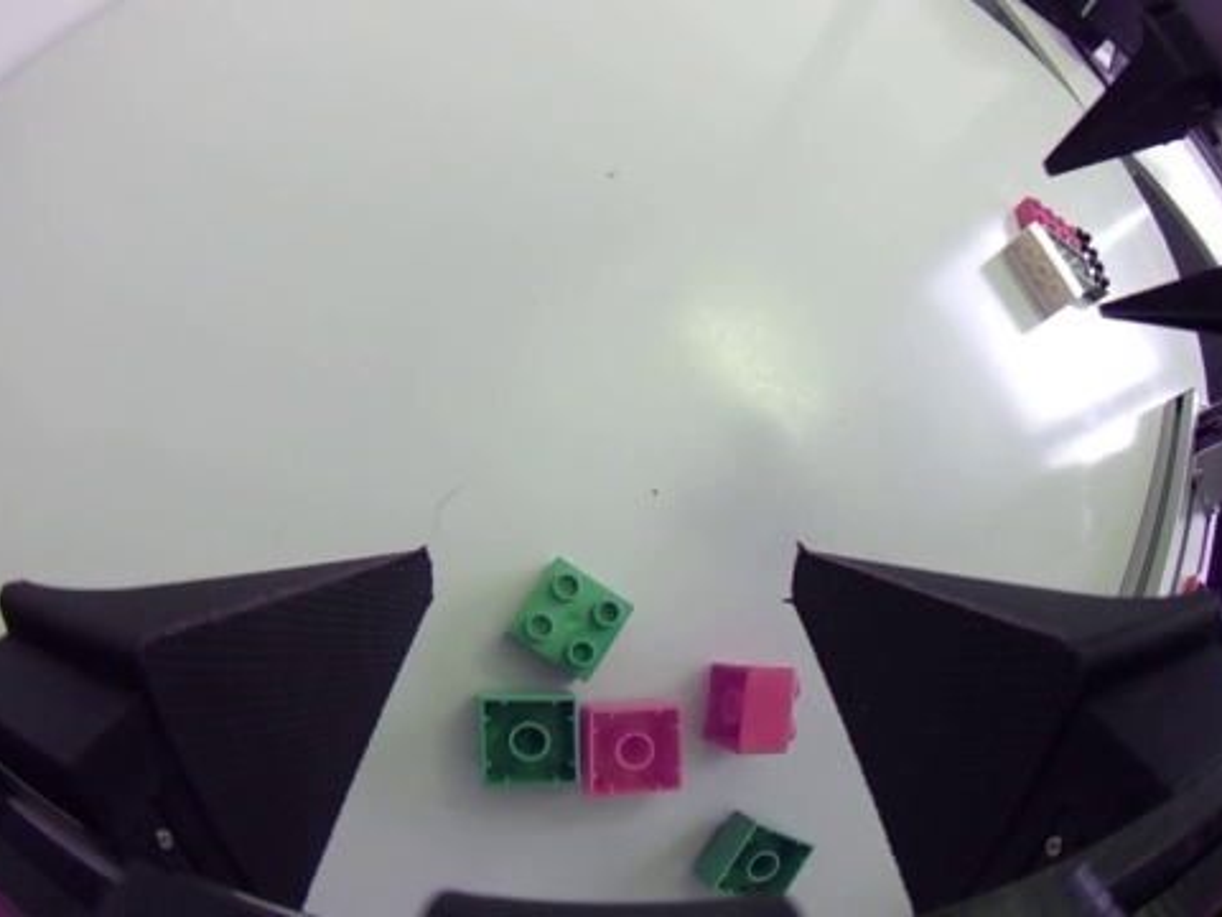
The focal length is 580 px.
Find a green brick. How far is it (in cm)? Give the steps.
Position in the image: (568, 622)
Endpoints: (532, 594), (609, 645)
Span in pixels = √((609 - 532)² + (645 - 594)²) = 92 px
Real span ≈ 3.0 cm
Distance = focal length · real span / span in pixels = 580 · 3.0 / 92 = 18.9 cm
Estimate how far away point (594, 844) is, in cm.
16.9
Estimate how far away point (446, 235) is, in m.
0.243
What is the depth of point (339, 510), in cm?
19.3
